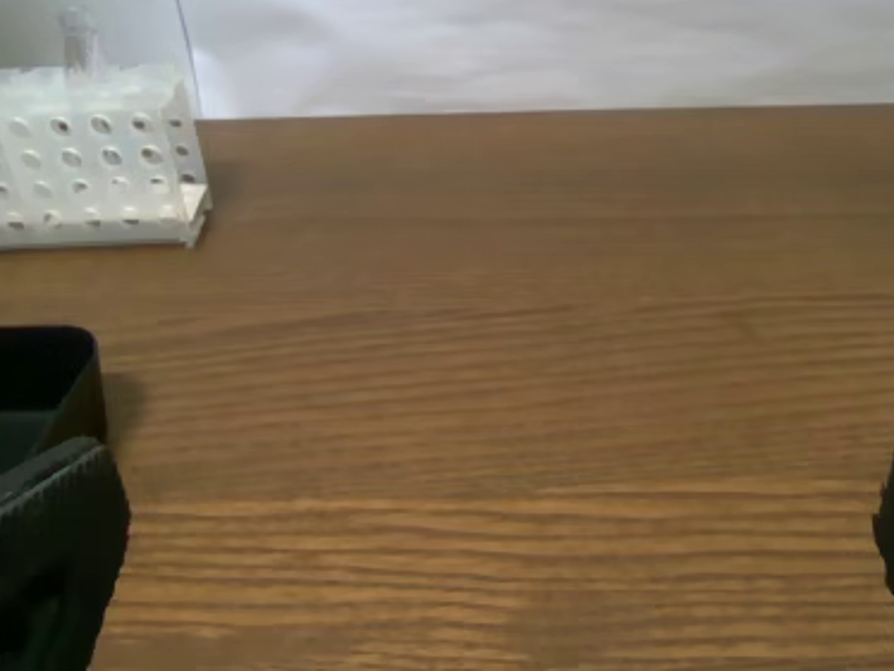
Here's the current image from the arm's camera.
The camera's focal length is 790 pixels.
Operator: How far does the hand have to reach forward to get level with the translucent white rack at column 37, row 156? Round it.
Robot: 0.34 m in the pointing direction.
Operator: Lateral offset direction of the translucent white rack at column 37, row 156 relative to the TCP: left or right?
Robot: For the translucent white rack at column 37, row 156, it's left.
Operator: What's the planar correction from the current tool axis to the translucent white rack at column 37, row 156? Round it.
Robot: Go 0.27 m left and 0.09 m down.
